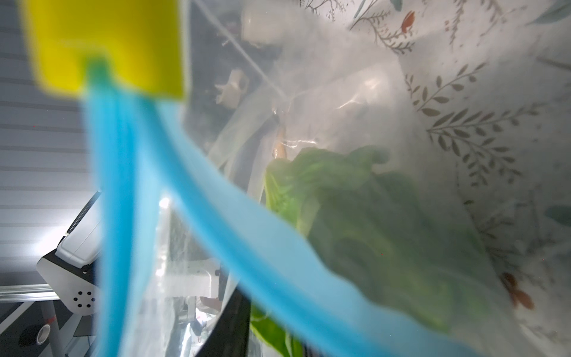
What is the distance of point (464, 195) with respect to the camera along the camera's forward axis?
0.335 feet

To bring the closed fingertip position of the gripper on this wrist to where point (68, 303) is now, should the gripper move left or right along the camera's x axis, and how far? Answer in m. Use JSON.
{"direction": "left", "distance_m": 0.356}

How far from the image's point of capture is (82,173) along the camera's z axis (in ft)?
1.910

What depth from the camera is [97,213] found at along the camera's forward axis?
343 mm

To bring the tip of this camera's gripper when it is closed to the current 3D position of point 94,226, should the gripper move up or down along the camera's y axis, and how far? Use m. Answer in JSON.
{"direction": "down", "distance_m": 0.032}

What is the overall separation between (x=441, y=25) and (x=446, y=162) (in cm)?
7.4

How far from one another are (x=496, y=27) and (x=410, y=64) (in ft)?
0.149

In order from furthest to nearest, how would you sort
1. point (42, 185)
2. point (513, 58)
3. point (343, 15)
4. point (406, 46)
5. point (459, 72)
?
1. point (42, 185)
2. point (343, 15)
3. point (406, 46)
4. point (459, 72)
5. point (513, 58)

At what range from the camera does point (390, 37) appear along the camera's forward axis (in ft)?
0.506

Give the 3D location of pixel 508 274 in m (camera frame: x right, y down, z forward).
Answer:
(0.099, 0.039, 0.085)

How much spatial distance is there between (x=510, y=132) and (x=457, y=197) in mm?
34

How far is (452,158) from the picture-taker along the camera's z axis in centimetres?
10.8

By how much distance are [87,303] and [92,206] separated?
0.521 feet

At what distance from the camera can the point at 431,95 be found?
4.71 inches

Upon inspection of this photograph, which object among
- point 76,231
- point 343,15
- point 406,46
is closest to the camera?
point 406,46

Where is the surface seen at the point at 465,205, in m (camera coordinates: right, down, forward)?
(0.096, 0.014, 0.102)

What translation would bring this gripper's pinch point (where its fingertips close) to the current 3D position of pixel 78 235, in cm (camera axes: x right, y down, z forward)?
(-33.9, 4.5, 24.6)

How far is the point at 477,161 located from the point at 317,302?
10.0 centimetres

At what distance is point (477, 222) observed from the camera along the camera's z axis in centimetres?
9.7

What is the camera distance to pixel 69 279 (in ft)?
1.106

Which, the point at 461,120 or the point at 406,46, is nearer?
the point at 461,120

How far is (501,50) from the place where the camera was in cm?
8.9

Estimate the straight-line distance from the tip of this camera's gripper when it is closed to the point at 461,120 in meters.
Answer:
0.124

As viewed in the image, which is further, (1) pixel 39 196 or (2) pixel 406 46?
(1) pixel 39 196

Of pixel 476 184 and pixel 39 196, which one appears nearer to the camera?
pixel 476 184

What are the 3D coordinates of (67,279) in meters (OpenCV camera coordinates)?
(-0.352, 0.165, 0.337)
